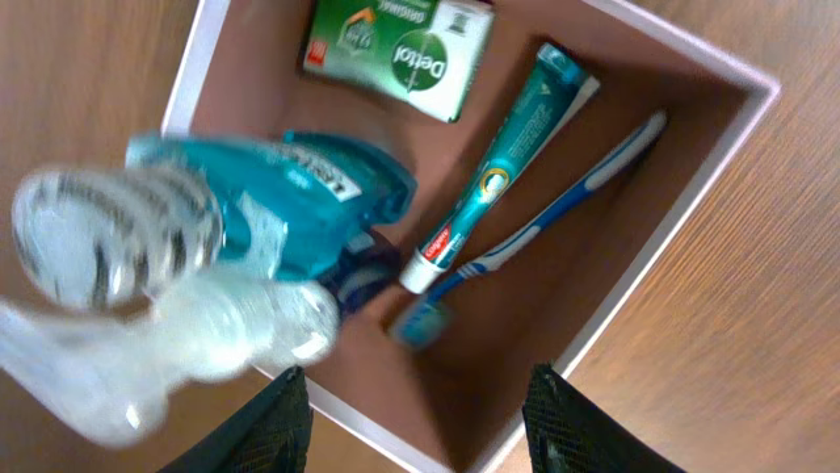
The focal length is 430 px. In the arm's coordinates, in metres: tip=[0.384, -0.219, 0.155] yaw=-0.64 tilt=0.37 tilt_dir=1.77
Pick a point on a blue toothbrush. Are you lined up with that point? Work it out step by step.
Blue toothbrush: at (562, 204)
Spot straight below the gripper: (496, 244)
Error right in the image ≈ 0.033 m
Error up in the image ≈ 0.024 m
Image right, in the arm's axes = (cos(yaw), sin(yaw)) = (cos(-0.64), sin(-0.64)) = (0.802, -0.597)
Image up, in the arm's axes = (-sin(yaw), cos(yaw)) = (0.597, 0.802)
Move = error right * image right + error up * image up = 0.033 * (0.802, -0.597) + 0.024 * (0.597, 0.802) = (0.041, 0.000) m
New position = tip + move = (0.384, -0.219) + (0.041, 0.000) = (0.425, -0.219) m
Length of the move = sqrt(0.041^2 + 0.000^2) = 0.041 m
Lined up (within 0.02 m)? 0.041 >= 0.02, so no
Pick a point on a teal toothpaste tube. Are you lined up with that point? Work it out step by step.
Teal toothpaste tube: at (498, 168)
Spot straight below the gripper: (496, 244)
Error right in the image ≈ 0.000 m
Error up in the image ≈ 0.042 m
Image right, in the arm's axes = (cos(yaw), sin(yaw)) = (cos(-0.64), sin(-0.64)) = (0.802, -0.597)
Image up, in the arm's axes = (-sin(yaw), cos(yaw)) = (0.597, 0.802)
Move = error right * image right + error up * image up = 0.000 * (0.802, -0.597) + 0.042 * (0.597, 0.802) = (0.025, 0.034) m
New position = tip + move = (0.384, -0.219) + (0.025, 0.034) = (0.409, -0.185) m
Length of the move = sqrt(0.025^2 + 0.034^2) = 0.042 m
Lined up (within 0.02 m)? 0.042 >= 0.02, so no
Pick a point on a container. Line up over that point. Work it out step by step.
Container: at (731, 130)
Spot straight below the gripper: (496, 244)
Error right in the image ≈ 0.078 m
Error up in the image ≈ 0.059 m
Image right, in the arm's axes = (cos(yaw), sin(yaw)) = (cos(-0.64), sin(-0.64)) = (0.802, -0.597)
Image up, in the arm's axes = (-sin(yaw), cos(yaw)) = (0.597, 0.802)
Move = error right * image right + error up * image up = 0.078 * (0.802, -0.597) + 0.059 * (0.597, 0.802) = (0.098, 0.001) m
New position = tip + move = (0.384, -0.219) + (0.098, 0.001) = (0.482, -0.218) m
Length of the move = sqrt(0.098^2 + 0.001^2) = 0.098 m
Lined up before the move (within 0.02 m)? 0.098 >= 0.02, so no
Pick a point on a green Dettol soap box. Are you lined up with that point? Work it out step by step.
Green Dettol soap box: at (400, 54)
Spot straight below the gripper: (496, 244)
Error right in the image ≈ -0.049 m
Error up in the image ≈ 0.097 m
Image right, in the arm's axes = (cos(yaw), sin(yaw)) = (cos(-0.64), sin(-0.64)) = (0.802, -0.597)
Image up, in the arm's axes = (-sin(yaw), cos(yaw)) = (0.597, 0.802)
Move = error right * image right + error up * image up = -0.049 * (0.802, -0.597) + 0.097 * (0.597, 0.802) = (0.019, 0.107) m
New position = tip + move = (0.384, -0.219) + (0.019, 0.107) = (0.403, -0.112) m
Length of the move = sqrt(0.019^2 + 0.107^2) = 0.109 m
Lined up (within 0.02 m)? 0.109 >= 0.02, so no
